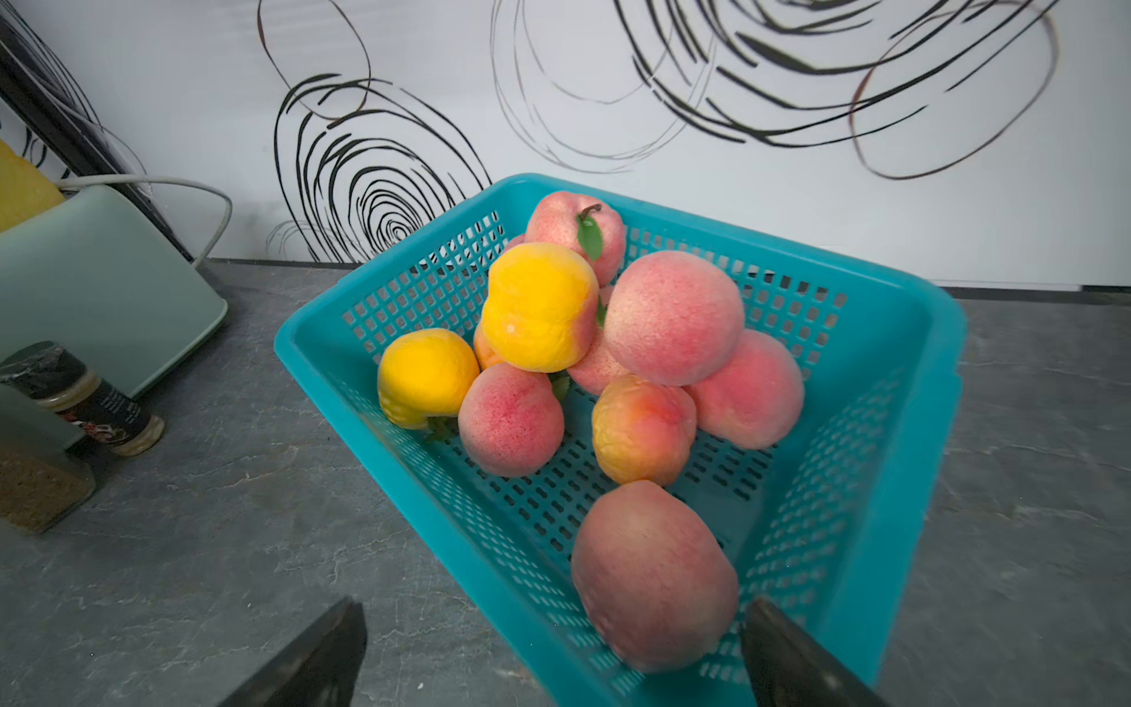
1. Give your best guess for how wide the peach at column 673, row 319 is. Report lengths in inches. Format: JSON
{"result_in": 2.7}
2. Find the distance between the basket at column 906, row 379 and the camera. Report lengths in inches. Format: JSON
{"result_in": 7.5}
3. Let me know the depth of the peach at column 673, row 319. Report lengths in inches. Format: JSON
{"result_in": 7.7}
